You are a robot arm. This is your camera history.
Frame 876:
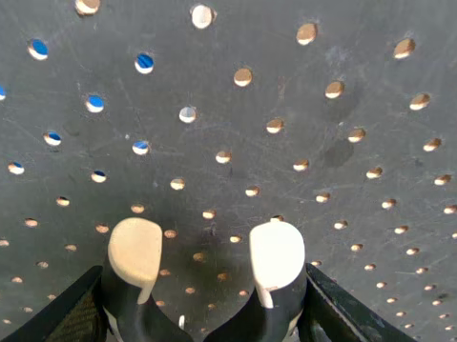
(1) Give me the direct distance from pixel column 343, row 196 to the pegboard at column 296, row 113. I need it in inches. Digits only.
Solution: 1.6
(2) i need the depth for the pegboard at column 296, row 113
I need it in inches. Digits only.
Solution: 3.6
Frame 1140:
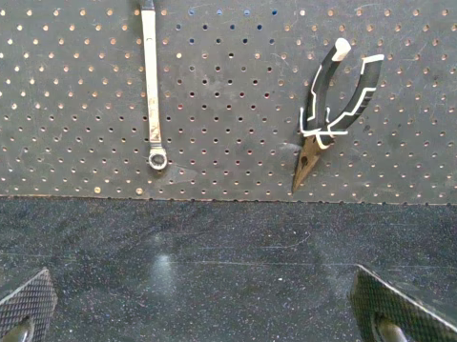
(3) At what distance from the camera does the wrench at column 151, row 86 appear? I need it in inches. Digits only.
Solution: 12.1
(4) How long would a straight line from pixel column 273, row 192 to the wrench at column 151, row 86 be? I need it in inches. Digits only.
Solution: 7.5
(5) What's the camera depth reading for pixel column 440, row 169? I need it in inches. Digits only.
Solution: 15.0
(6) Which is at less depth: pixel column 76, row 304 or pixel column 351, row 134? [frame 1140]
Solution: pixel column 76, row 304
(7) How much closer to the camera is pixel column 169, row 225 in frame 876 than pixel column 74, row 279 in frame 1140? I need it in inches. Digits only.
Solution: 6.0
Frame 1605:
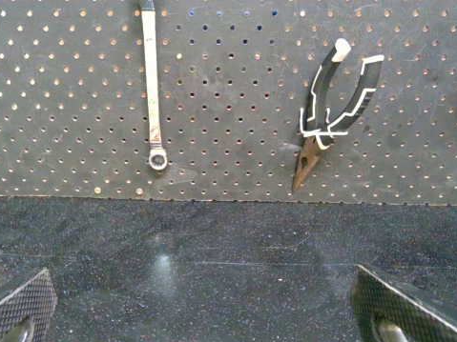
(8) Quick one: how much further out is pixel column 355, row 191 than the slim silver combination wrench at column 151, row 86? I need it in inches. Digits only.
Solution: 3.3
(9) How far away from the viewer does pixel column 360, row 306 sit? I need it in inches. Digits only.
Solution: 3.7
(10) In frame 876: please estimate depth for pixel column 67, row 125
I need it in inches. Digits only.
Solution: 3.3
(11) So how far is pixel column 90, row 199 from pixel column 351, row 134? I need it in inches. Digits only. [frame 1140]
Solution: 12.5
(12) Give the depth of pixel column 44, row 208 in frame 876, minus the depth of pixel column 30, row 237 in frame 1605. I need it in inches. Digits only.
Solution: -8.1
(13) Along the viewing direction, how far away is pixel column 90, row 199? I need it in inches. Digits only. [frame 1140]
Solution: 14.7
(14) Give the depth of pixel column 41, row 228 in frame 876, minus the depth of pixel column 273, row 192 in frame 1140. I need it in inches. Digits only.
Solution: -10.9
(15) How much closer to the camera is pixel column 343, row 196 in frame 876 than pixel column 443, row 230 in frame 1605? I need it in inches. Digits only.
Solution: 9.8
